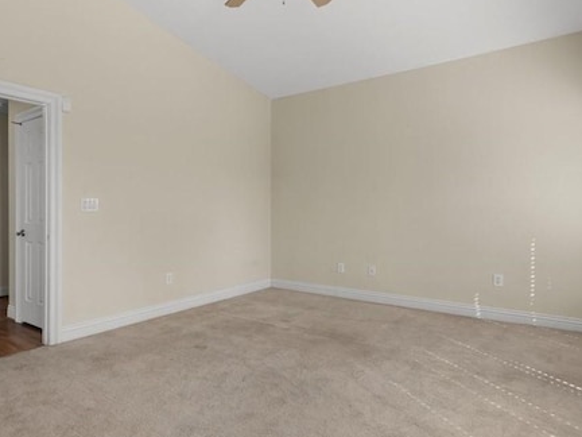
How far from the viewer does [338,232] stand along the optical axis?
18.2 ft

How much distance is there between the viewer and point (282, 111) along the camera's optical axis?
602 cm

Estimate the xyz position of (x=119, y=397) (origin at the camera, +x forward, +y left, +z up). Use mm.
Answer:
(2436, 1078, -1114)

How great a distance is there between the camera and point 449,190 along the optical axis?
15.7 ft

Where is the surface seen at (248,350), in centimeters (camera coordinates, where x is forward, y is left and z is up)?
(339, 37, -110)

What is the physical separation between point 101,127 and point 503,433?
381cm

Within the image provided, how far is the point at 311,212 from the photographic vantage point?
5.76m

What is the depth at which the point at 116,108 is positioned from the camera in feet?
12.6

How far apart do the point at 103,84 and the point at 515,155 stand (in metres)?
4.18

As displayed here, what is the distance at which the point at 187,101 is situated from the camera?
470 centimetres

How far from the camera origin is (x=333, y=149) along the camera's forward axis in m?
5.57

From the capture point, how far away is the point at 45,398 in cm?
237

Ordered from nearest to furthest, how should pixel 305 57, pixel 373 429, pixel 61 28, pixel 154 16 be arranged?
pixel 373 429 → pixel 61 28 → pixel 154 16 → pixel 305 57

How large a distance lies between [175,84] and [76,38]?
1.22 metres

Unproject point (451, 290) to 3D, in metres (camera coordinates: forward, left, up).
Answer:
(4.80, -1.77, -0.81)

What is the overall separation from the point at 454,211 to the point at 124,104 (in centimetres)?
373

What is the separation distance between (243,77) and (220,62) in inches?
18.8

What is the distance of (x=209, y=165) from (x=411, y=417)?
3631 millimetres

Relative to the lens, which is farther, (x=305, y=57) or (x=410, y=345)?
(x=305, y=57)

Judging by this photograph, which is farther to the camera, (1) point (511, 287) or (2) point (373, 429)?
(1) point (511, 287)

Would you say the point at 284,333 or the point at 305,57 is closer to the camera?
the point at 284,333

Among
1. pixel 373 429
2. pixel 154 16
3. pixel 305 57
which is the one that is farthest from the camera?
pixel 305 57

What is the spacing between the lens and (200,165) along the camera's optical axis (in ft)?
16.1
